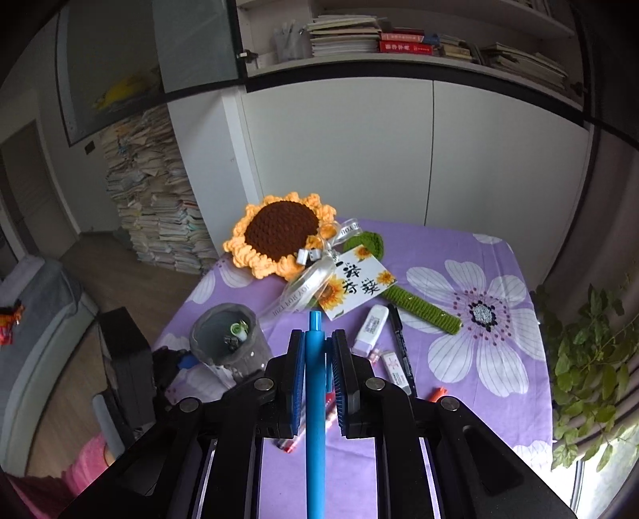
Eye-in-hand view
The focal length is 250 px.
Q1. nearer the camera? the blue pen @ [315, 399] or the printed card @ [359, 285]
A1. blue pen

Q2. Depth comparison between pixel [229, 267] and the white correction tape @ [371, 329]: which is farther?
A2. pixel [229, 267]

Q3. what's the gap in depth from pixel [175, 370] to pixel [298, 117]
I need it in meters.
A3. 0.353

